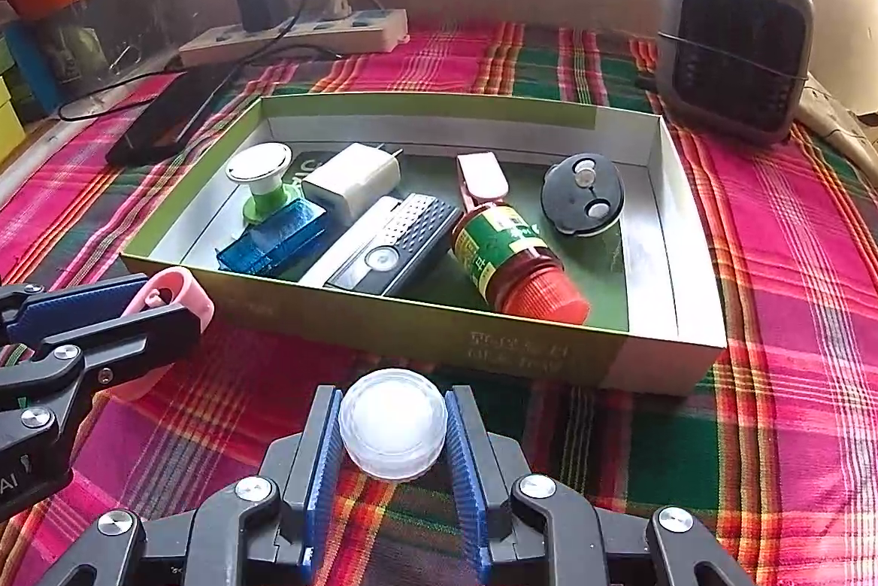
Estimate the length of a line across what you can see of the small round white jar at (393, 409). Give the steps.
True size: about 2.9 cm
Edge pixels: (393, 368), (393, 483)
Apparent size = 483 - 368 = 115 px
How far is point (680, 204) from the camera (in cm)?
17.7
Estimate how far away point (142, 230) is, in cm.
19.2
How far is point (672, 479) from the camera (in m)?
0.13
